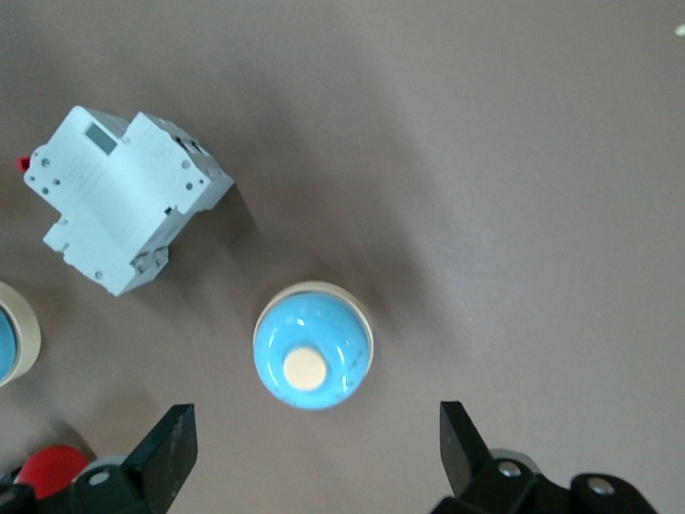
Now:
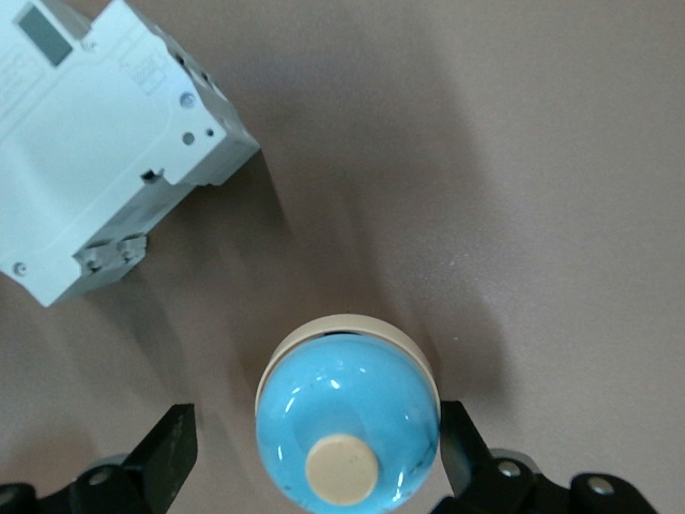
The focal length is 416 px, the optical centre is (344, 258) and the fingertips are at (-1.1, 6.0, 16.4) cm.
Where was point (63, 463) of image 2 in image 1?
[130, 412]
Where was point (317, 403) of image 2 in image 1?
[289, 334]
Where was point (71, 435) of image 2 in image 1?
[134, 390]
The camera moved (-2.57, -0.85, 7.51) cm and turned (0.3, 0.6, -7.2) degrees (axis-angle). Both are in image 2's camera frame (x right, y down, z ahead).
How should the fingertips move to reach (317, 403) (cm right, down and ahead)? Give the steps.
Match in image 1: (289, 334)
Lens distortion: small
With the camera's turn undone = (289, 334) rotated by (-0.3, -0.6, 7.2) degrees = (275, 329)
Parallax in y = 329 - 403 = -74 px
Pixels from centre = 329 - 258 = 71 px
Depth = (focal length × move down - pixels from centre × move ahead) / parallax = (416 × (-0.85) - 71 × 7.51) / (-74) = (-353.6 - 533.21) / (-74) = -886.81 / (-74) = 12.0 cm
Right of the camera = (x - centre x) × depth / focal length = (317 - 344) × 12.0 / 416 = -0.8 cm
Down from the camera = (y - centre y) × depth / focal length = (403 - 258) × 12.0 / 416 = 4.2 cm
From the fingertips = (right, down, depth) - fingertips = (-0.8, 4.2, 12.0) - (-1.1, 6.0, 16.4) = (0.3, -1.8, -4.4) cm
Between the fingers? no
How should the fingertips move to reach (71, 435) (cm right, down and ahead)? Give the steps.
Match in image 1: (134, 390)
Lens distortion: small
With the camera's turn undone = (134, 390) rotated by (-0.3, -0.6, 7.2) degrees = (113, 365)
Parallax in y = 365 - 435 = -70 px
Pixels from centre = 365 - 258 = 107 px
Depth = (focal length × move down - pixels from centre × move ahead) / parallax = (416 × (-0.85) - 107 × 7.51) / (-70) = (-353.6 - 803.57) / (-70) = -1157.17 / (-70) = 16.5 cm
Right of the camera ≈ -11.0 cm
Down from the camera ≈ 7.1 cm
From the fingertips = (right, down, depth) - fingertips = (-11.0, 7.1, 16.5) - (-1.1, 6.0, 16.4) = (-9.9, 1.1, 0.1) cm
Between the fingers? no
